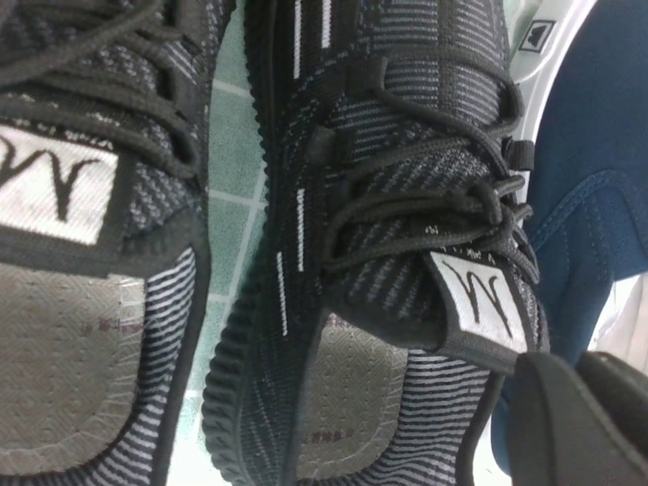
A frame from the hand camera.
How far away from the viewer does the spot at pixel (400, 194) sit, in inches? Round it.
Around 7 inches.
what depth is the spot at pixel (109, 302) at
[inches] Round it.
8 inches or so.
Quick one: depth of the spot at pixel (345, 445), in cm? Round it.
The camera is 25 centimetres from the spot at pixel (345, 445).
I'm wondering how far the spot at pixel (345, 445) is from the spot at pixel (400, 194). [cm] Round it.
I get 12 centimetres.
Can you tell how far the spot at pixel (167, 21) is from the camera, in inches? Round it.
6 inches from the camera.
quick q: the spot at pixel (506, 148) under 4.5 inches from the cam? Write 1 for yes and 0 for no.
0
